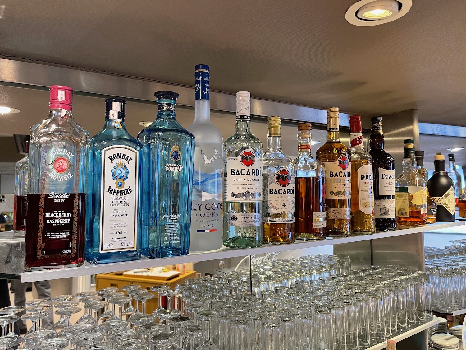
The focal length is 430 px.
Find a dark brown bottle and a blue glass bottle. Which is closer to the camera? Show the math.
Dark brown bottle: at (382, 178), depth ≈ 112.2 cm
Blue glass bottle: at (167, 182), depth ≈ 74.7 cm
Comparison: 74.7 < 112.2
Closer to the camera: blue glass bottle
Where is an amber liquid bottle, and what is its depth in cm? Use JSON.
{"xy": [336, 178], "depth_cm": 101.5}
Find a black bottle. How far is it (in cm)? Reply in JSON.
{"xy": [442, 191], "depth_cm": 140.9}
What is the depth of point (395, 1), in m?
0.758
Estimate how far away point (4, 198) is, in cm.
100.0
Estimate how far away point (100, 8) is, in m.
0.740
